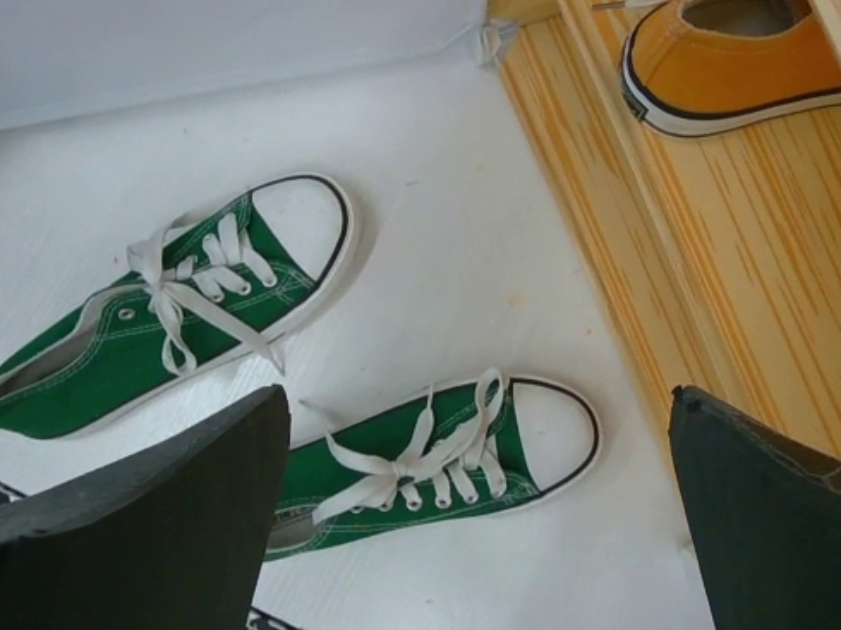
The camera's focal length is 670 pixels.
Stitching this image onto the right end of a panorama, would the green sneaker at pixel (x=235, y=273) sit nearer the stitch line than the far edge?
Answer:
yes
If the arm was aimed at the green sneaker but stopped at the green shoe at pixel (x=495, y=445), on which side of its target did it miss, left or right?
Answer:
right
